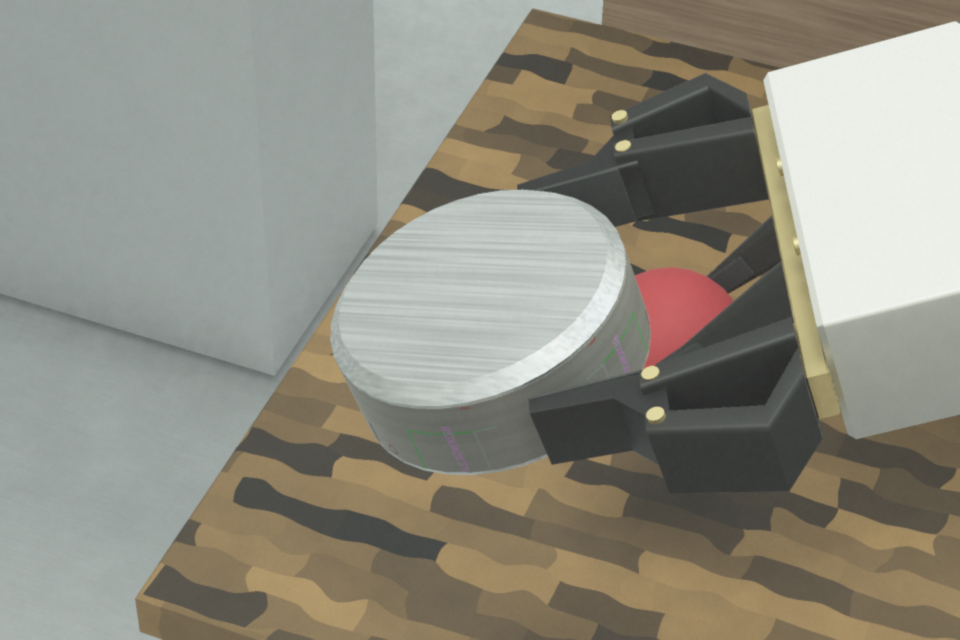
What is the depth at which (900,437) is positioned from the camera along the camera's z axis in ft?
3.489

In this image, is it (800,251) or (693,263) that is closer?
(800,251)

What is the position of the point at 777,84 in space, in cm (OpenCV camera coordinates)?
(8.3, -6.6, 57.8)

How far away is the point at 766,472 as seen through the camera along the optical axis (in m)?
0.507

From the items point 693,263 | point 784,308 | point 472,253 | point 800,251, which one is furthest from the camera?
point 693,263

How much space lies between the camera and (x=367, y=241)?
219.6cm

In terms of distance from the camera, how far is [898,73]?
0.564m

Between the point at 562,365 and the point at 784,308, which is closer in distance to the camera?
the point at 562,365

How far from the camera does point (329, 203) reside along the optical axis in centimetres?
205.4

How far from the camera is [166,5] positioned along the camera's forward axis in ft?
5.828

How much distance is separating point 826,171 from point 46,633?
1380 mm

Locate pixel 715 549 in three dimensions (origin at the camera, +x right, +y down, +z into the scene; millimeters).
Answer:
(115, 112, 1005)

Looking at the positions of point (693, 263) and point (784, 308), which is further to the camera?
point (693, 263)

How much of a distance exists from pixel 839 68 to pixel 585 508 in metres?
0.480

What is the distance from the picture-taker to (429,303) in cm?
56.2

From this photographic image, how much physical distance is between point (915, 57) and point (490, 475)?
50.8cm

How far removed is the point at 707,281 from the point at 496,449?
357mm

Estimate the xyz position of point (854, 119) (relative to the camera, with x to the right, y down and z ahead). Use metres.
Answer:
(0.101, -0.054, 0.556)

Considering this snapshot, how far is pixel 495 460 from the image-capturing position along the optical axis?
548mm

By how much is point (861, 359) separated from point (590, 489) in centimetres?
53.0

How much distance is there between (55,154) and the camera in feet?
6.403

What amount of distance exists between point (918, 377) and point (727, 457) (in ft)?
0.174

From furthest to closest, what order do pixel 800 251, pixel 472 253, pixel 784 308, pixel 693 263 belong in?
1. pixel 693 263
2. pixel 784 308
3. pixel 472 253
4. pixel 800 251
